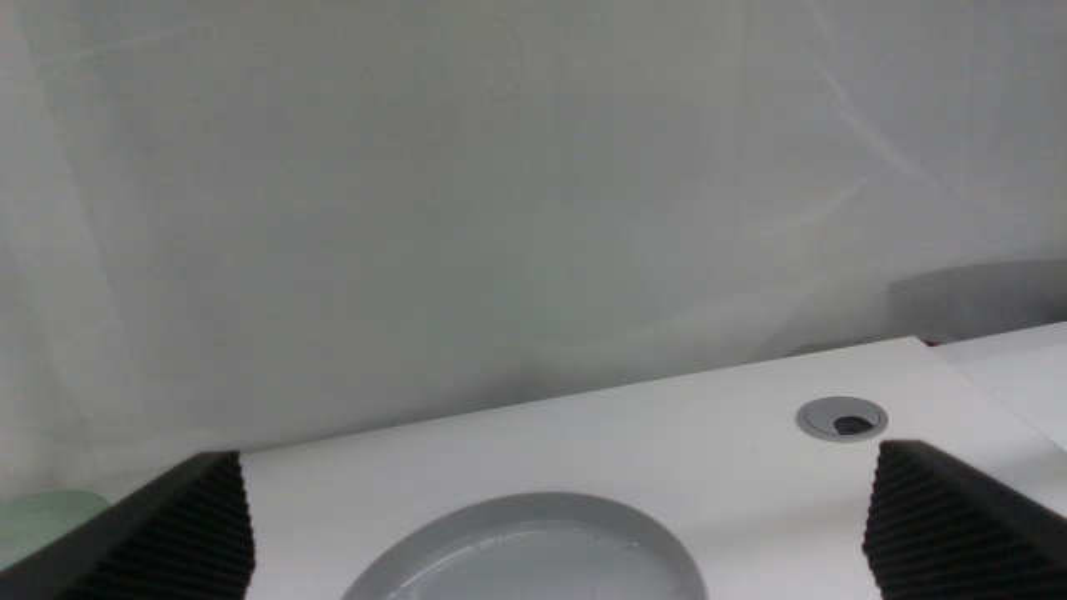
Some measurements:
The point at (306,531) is 0 cm above the table.
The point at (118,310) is 13 cm above the table.
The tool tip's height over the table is 20 cm.
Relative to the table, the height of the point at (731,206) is 13 cm.
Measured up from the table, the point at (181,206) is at 20 cm.
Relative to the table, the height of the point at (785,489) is 0 cm.
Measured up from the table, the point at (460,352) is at 5 cm.
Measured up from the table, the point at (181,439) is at 2 cm.
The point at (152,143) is 25 cm above the table.
